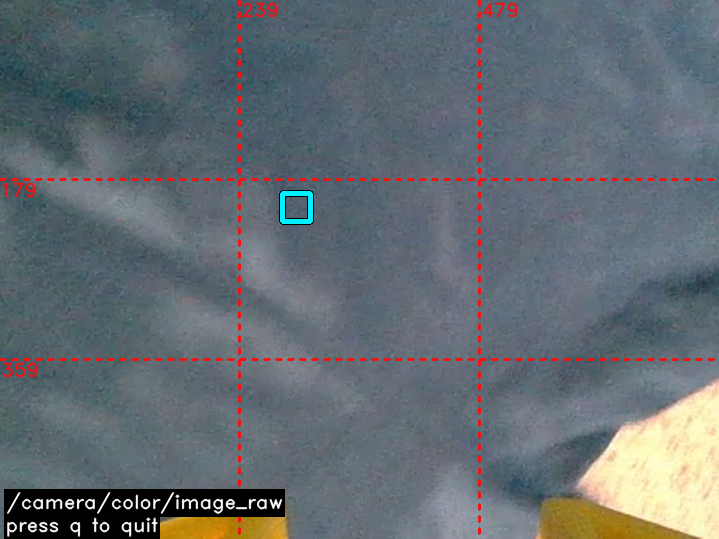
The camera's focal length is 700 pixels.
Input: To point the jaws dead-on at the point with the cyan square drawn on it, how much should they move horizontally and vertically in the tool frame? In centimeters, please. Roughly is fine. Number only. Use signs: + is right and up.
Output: -3, 1
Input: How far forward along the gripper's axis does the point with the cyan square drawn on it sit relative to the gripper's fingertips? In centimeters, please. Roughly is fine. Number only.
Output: 10
